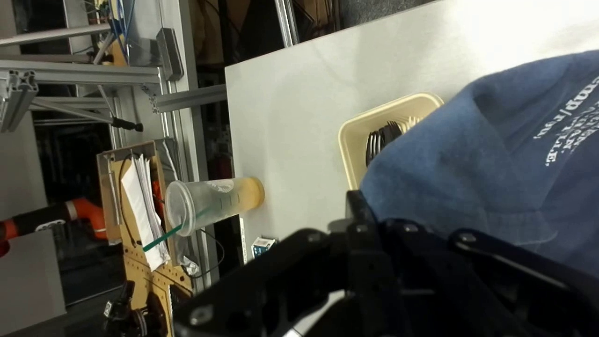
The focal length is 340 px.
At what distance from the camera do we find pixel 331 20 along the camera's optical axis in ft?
4.874

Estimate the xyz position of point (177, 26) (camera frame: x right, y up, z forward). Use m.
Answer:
(-0.332, 0.383, 0.923)

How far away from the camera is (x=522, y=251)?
0.368ft

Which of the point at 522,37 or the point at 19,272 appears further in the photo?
the point at 19,272

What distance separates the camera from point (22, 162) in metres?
2.047

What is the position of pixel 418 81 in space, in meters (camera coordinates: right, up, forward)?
(0.150, 0.112, 0.437)

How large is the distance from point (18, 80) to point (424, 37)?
738 millimetres

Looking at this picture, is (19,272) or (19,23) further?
(19,23)

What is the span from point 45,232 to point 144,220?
1.618m

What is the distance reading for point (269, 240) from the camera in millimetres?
721

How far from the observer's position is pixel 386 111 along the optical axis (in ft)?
1.396

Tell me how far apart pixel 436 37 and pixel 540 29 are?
0.349 ft

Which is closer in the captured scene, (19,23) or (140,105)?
(140,105)

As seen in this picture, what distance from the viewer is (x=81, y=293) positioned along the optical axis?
2.397m

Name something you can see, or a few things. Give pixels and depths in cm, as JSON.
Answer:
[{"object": "shirt", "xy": [449, 164], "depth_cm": 15.8}, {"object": "table", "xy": [285, 117], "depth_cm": 64.2}]

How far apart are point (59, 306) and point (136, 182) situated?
1.833m

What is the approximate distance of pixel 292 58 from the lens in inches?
23.69

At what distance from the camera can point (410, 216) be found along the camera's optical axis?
16.5 centimetres
